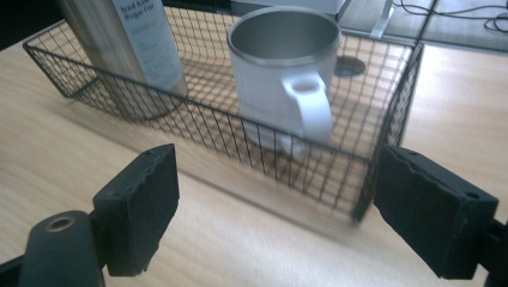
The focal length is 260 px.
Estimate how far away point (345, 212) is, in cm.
21.0
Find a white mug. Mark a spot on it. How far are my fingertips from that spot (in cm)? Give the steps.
Where the fingertips would meet: pixel (274, 158), depth ≈ 11.2 cm
White mug: pixel (282, 78), depth ≈ 18.2 cm
Forward = object depth − fingertip depth = 18.2 − 11.2 = 7.0 cm
Right of the fingertips ≈ 1.1 cm
Down from the fingertips ≈ -5.2 cm
Distance = √(forward² + right² + down²) = √(7.0² + 1.1² + (-5.2)²) = 8.8 cm
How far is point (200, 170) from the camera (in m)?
0.25
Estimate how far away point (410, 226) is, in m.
0.08
